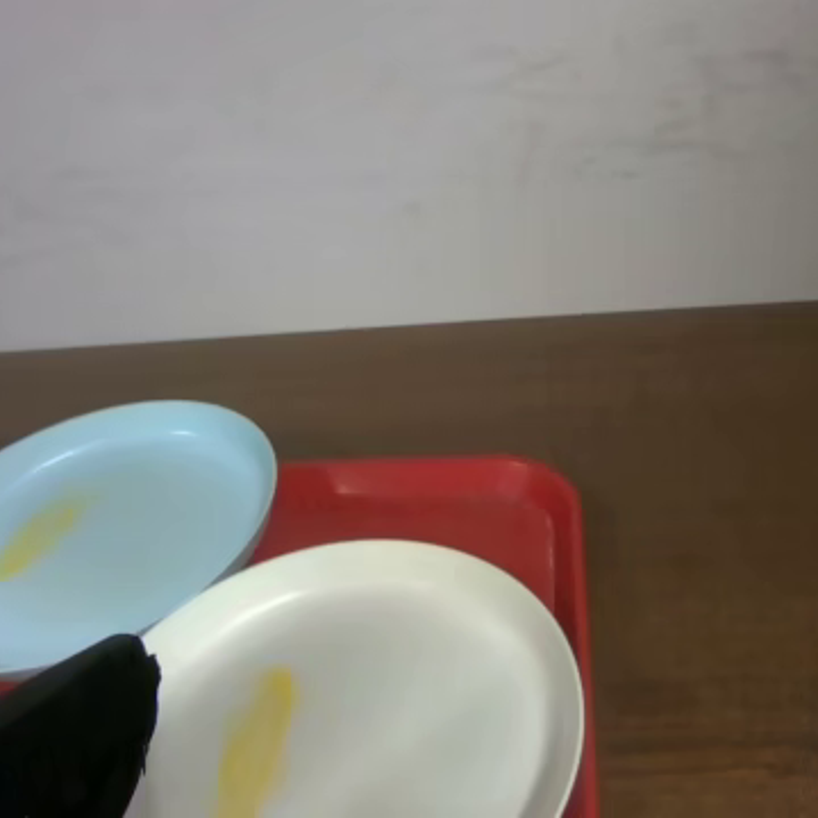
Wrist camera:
> Seen through the back of a slide of this image, which side holds the back mint-blue plate @ 89,535, left or right?
right
> Laying a cloth over one half of the frame, left or right, which half leaves the back mint-blue plate @ 89,535 covered?
left
